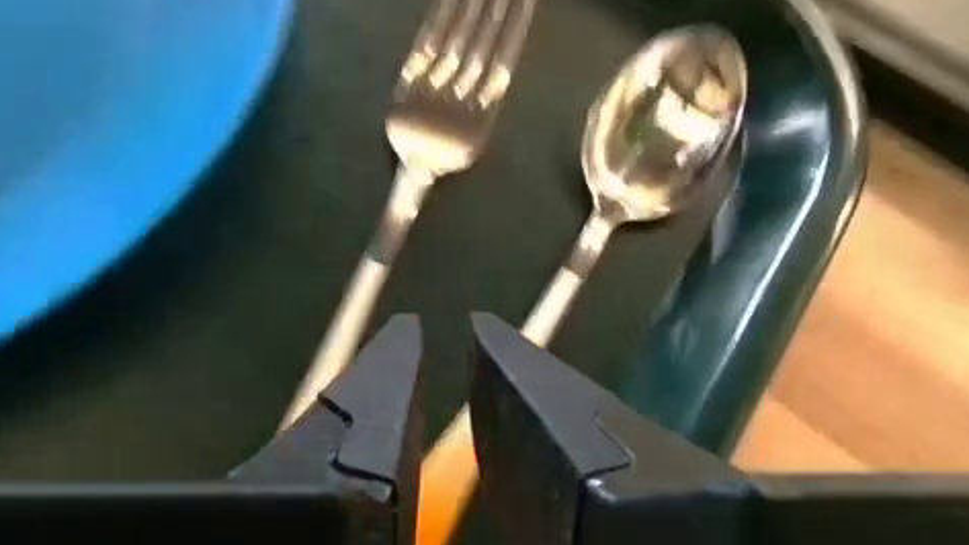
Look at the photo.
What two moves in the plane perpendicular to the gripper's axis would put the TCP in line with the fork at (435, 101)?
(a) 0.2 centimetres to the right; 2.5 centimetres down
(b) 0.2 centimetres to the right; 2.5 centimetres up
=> b
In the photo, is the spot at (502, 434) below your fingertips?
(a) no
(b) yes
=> b
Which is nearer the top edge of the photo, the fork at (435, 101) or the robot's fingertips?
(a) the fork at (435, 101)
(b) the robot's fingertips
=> a
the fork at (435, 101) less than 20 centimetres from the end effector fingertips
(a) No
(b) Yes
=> b
